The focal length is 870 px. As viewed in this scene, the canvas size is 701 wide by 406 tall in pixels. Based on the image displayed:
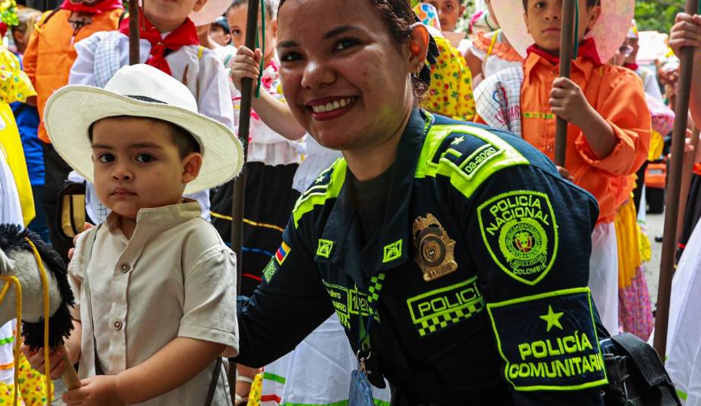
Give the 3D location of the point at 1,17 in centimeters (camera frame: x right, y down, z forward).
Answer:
(-290, -154, 719)

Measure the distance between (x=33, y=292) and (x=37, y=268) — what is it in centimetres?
5

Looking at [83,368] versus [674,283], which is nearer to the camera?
[83,368]

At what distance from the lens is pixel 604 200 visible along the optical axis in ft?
10.0

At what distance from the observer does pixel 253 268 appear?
4485mm

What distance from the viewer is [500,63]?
15.8 feet

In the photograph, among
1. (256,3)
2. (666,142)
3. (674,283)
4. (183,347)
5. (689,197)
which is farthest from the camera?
(666,142)

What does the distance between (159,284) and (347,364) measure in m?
1.27

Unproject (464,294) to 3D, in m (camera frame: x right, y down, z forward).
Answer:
(0.21, 0.17, 1.63)

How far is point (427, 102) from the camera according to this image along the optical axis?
3.16 metres

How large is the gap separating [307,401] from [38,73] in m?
2.98

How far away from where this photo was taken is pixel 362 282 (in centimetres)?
171

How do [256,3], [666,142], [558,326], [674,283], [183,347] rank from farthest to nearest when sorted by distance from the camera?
1. [666,142]
2. [674,283]
3. [256,3]
4. [183,347]
5. [558,326]

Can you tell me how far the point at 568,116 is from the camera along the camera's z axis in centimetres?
266

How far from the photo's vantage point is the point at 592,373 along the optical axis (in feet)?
4.90

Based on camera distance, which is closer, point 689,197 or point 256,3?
point 256,3

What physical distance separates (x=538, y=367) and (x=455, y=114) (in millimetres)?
1828

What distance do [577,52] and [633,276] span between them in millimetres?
1031

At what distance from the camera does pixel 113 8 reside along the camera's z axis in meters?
5.31

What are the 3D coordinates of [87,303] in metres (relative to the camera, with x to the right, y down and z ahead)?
(-0.66, 0.25, 2.21)

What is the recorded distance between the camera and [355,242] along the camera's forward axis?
1.75 metres

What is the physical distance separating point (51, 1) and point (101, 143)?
8.24m
